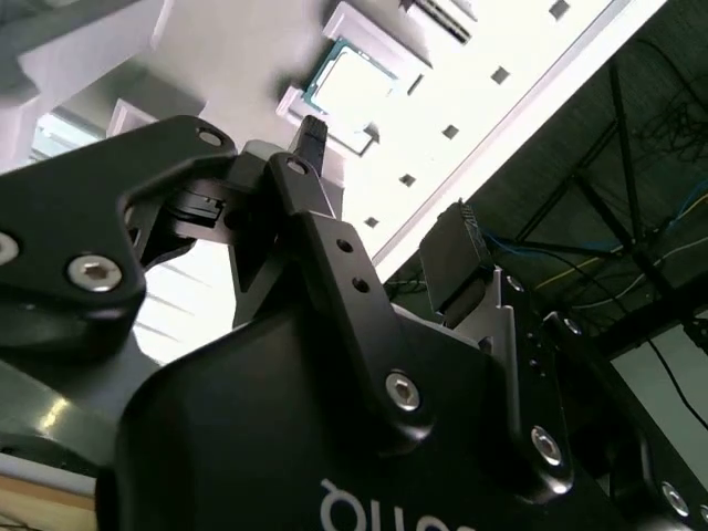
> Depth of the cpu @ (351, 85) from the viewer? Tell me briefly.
The cpu @ (351, 85) appears at a camera distance of 22.5 centimetres.
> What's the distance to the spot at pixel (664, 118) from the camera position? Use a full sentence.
In this image, the depth of the spot at pixel (664, 118) is roughly 110.1 centimetres.
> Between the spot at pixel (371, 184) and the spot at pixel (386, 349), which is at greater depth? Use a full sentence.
Of the spot at pixel (371, 184) and the spot at pixel (386, 349), the more distant from the viewpoint is the spot at pixel (371, 184).
